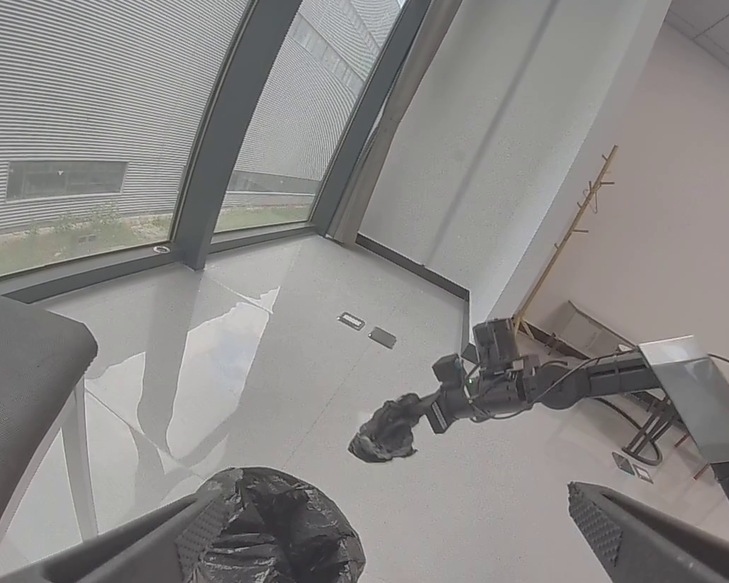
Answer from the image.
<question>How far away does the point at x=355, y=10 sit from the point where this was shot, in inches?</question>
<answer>Somewhere near 73 inches.</answer>
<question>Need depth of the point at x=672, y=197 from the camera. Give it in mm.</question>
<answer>I'd estimate 2359 millimeters.</answer>
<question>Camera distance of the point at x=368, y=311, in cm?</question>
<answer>The point at x=368, y=311 sits about 195 centimeters away.</answer>
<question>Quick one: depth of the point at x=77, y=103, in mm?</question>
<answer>The depth is 840 millimeters.</answer>
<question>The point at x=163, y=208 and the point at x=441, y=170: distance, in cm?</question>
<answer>About 214 centimeters, straight-line.</answer>
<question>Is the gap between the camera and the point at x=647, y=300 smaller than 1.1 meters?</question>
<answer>no</answer>
